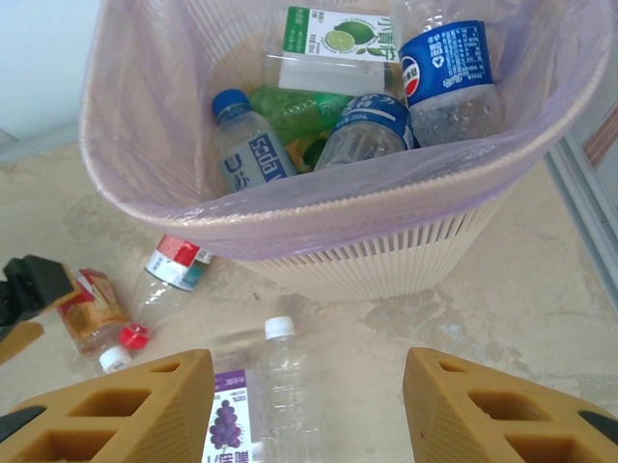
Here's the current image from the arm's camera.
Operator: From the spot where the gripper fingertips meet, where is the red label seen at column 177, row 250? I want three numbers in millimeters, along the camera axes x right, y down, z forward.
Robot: [-148, -10, 339]
